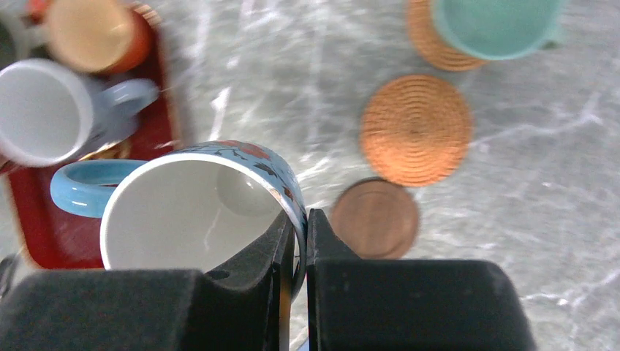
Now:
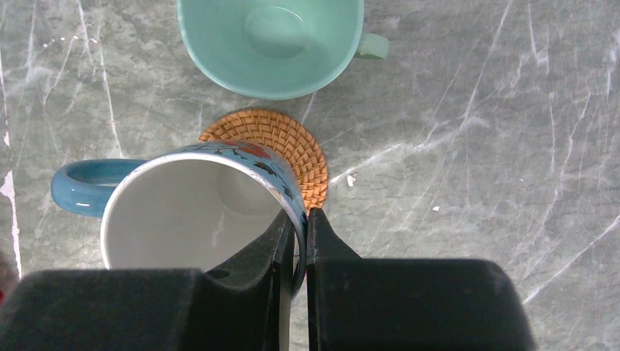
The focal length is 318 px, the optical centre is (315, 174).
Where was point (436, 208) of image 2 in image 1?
[546, 184]
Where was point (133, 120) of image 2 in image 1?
[331, 66]
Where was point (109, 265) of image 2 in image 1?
moved
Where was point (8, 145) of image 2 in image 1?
[232, 67]
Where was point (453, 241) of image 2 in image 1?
[554, 215]
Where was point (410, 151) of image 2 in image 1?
[535, 132]
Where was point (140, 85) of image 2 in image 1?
[344, 40]
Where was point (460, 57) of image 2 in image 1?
[590, 65]
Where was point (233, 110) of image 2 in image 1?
[409, 73]
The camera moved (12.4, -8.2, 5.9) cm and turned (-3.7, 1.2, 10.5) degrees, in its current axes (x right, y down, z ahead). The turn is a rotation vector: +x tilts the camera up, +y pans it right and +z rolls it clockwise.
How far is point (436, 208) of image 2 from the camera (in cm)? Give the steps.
Same point in image 1: (546, 184)
Lens distortion: small
Without the rotation = (546, 184) rotated by (3.7, -1.2, -10.5) degrees = (533, 122)
Disparity in x = 533 - 436 = 97 px
Pixels from centre = 533 - 315 = 218 px
Depth = (focal length × move right - pixels from centre × move ahead) / disparity = (318 × 12.4 - 218 × 5.9) / 97 = (3943.2 - 1286.2) / 97 = 2657 / 97 = 27.4 cm
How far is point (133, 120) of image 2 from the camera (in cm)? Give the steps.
Same point in image 1: (331, 66)
Lens distortion: small
Without the rotation = (331, 66) rotated by (3.7, -1.2, -10.5) degrees = (302, 42)
Disparity in x = 302 - 133 = 169 px
Pixels from centre = 302 - 315 = -13 px
Depth = (focal length × move right - pixels from centre × move ahead) / disparity = (318 × 12.4 - (-13) × 5.9) / 169 = (3943.2 - (-76.7)) / 169 = 4019.9 / 169 = 23.8 cm
